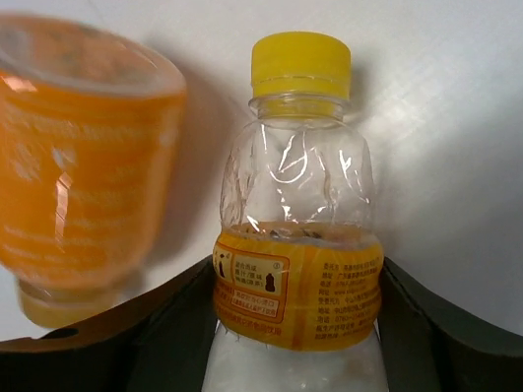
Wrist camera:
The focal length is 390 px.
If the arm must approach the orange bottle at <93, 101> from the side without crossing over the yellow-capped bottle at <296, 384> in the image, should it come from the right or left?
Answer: left
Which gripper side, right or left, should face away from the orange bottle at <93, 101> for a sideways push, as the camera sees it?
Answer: right
